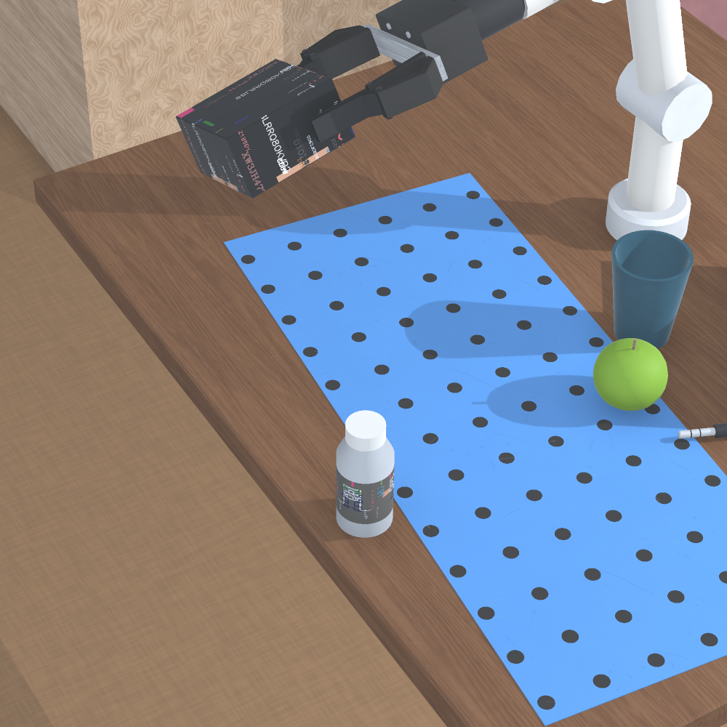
For the box at (261, 127) and the cup at (648, 284), whose distance to the camera is larger?
The cup
Given 9.7 ft, is the plug at (714, 431) nearer the camera than that? Write 1 for yes and 0 for no.
1
Which is at less depth: the point at (34, 652) or the bottle at (365, 476)?
The bottle at (365, 476)
If you measured straight from the point at (348, 690) to the cup at (648, 284) with a ruler, what would you get?
3.2 ft
Give the depth of the point at (382, 501) relative to the camera.
4.8 ft
What's the length of the vector from the point at (382, 501) to the point at (150, 432)?
4.2 ft
What's the depth to the point at (296, 165)?
4.5 ft
Which is the more distant of the point at (150, 432) and the point at (307, 172)?
The point at (150, 432)
